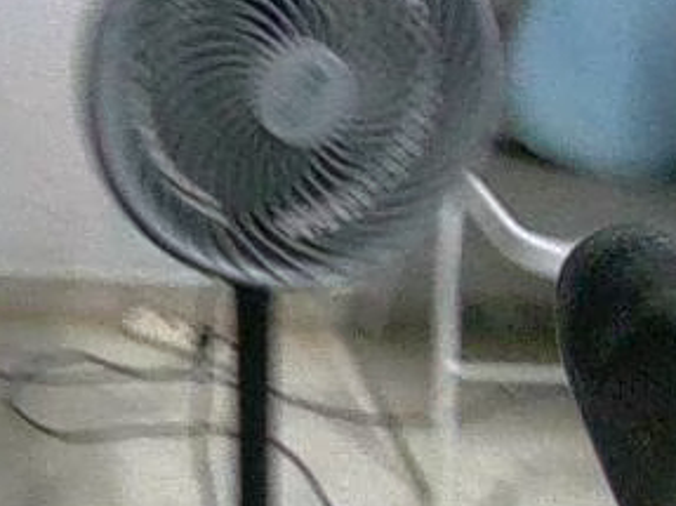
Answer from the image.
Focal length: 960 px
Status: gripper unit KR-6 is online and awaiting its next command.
**Camera-to-fan located at column 293, row 78 range?**
22.9 in.

**Could you tell me how far apart the fan located at column 293, row 78 and the surface at column 434, row 31 really are?**
~3.8 in

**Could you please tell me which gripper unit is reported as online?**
The gripper unit reported as online is KR-6.

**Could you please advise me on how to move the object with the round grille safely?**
Switch it off and unplug it first, then hold it by its pole and keep fingers away from the grille.

**Estimate how far the surface at column 158, row 95 lies from the surface at column 253, row 398 in the physical scene.**
approx 12.5 in

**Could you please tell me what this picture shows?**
A grey fan on a black pole stands near a pale wall, with cables behind it, a dark rounded object on a metal frame to the right, and something blue in the upper right.

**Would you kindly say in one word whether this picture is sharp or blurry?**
Blurry

